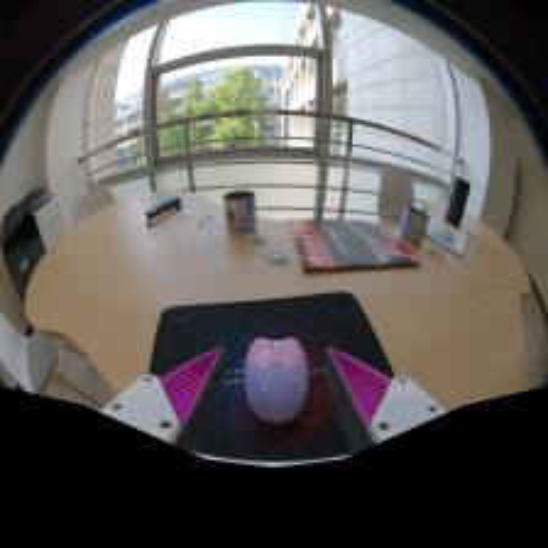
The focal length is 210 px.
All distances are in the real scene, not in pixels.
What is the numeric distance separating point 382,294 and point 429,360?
0.143m

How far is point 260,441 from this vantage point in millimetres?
160

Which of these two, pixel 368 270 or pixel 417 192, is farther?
pixel 417 192

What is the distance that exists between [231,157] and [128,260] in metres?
1.498

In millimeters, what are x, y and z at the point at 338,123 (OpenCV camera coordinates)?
(522, -1211, 1357)

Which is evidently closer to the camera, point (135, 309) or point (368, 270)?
point (135, 309)

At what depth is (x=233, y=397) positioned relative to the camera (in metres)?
0.199

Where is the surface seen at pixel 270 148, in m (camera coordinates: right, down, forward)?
(-0.033, -1.028, 1.544)

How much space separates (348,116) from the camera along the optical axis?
1.249 meters

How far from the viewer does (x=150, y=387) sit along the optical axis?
0.275 feet

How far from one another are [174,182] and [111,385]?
1.902 meters

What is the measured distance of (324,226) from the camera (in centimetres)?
50.8

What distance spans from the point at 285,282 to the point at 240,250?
12.6 centimetres

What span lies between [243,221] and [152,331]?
0.298 metres

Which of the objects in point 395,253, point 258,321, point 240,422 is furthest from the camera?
point 395,253

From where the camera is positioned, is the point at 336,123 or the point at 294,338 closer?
the point at 294,338

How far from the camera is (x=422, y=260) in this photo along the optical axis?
414mm

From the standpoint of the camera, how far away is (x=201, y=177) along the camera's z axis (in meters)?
1.631

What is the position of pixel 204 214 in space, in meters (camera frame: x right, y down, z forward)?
(-0.202, -0.171, 0.579)

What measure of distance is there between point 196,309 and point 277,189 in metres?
1.648

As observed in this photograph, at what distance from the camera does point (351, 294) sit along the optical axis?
326 millimetres

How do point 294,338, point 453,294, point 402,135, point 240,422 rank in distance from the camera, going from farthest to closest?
point 402,135, point 453,294, point 294,338, point 240,422

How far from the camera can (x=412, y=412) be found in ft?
0.208
